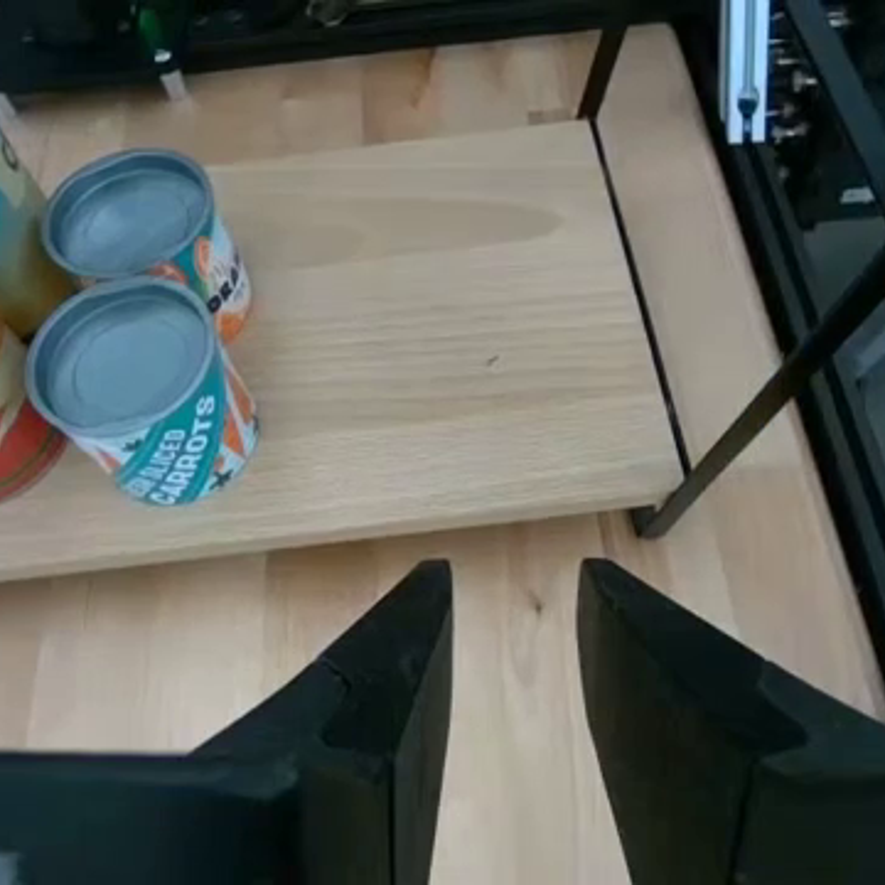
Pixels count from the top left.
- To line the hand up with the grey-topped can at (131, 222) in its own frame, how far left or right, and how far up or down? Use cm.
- 12.7 centimeters left / 3.4 centimeters up.
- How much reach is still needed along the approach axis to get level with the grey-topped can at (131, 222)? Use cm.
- 21.6 centimeters.
